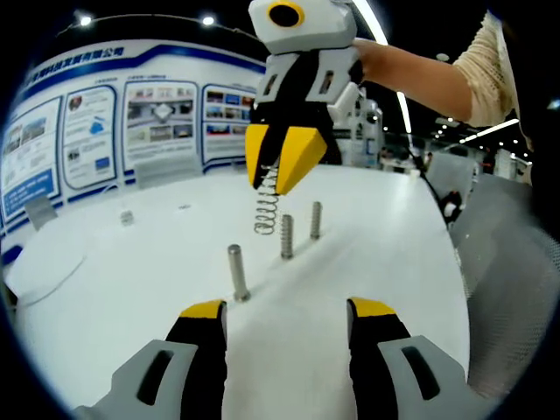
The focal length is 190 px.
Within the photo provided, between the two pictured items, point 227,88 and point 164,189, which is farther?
point 227,88

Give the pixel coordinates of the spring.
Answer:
(267, 206)

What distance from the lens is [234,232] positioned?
1.024 feet

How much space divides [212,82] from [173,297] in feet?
8.451

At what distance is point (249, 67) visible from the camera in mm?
2142

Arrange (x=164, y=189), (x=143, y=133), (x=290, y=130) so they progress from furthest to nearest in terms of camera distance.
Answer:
1. (x=143, y=133)
2. (x=164, y=189)
3. (x=290, y=130)

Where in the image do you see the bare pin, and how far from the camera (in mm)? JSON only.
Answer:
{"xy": [234, 274], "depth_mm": 153}

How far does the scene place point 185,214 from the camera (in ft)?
1.290

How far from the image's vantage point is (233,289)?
0.588 feet

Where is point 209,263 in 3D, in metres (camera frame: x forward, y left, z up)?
(0.220, 0.095, -0.063)

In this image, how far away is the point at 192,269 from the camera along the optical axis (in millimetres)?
207

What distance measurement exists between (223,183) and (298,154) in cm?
72.6

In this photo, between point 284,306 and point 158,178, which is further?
point 158,178

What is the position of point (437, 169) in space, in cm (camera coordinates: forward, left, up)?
(104.8, -119.6, 35.3)

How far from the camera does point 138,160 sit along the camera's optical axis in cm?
147.1

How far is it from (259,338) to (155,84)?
239.9 cm

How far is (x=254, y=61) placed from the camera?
214.9cm

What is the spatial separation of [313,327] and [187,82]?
2.512 m

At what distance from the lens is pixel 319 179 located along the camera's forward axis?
33.01 inches
